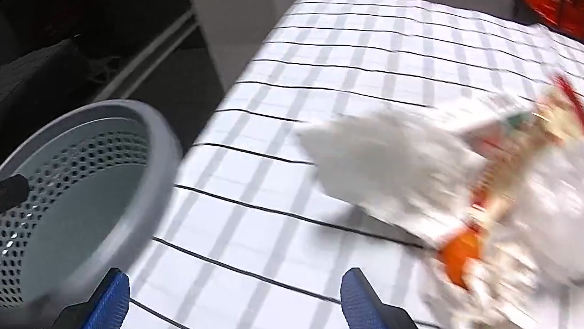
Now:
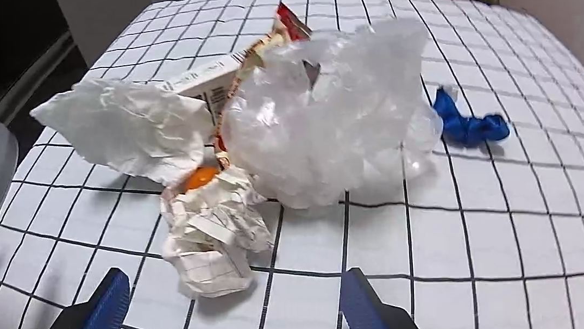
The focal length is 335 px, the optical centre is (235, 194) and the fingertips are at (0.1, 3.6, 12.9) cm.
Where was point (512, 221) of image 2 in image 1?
out of view
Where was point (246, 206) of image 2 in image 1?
[528, 288]
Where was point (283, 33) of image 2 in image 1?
[565, 109]
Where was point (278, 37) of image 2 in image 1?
[559, 111]
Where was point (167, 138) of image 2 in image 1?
[442, 192]
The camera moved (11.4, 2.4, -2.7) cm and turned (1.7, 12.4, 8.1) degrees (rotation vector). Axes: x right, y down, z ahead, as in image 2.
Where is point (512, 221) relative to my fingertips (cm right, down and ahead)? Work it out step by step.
Match in image 1: out of view, so can't triangulate
Estimated depth ≈ 16.1 cm
Right of the camera ≈ 17.9 cm
Down from the camera ≈ 1.7 cm
Offset = (right, down, depth) − fingertips = (17.9, 1.7, 16.1) − (0.1, 3.6, 12.9) = (17.8, -1.9, 3.2) cm
Between the fingers? no
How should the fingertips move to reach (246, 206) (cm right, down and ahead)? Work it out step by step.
Match in image 1: (528, 288)
Lens distortion: too large to triangulate
Estimated depth ≈ 16.3 cm
Right of the camera = (x − centre x) × depth / focal length = (246 − 235) × 16.3 / 335 = 0.5 cm
Down from the camera = (y − centre y) × depth / focal length = (206 − 194) × 16.3 / 335 = 0.6 cm
Offset = (right, down, depth) − fingertips = (0.5, 0.6, 16.3) − (0.1, 3.6, 12.9) = (0.4, -3.0, 3.4) cm
Between the fingers? no
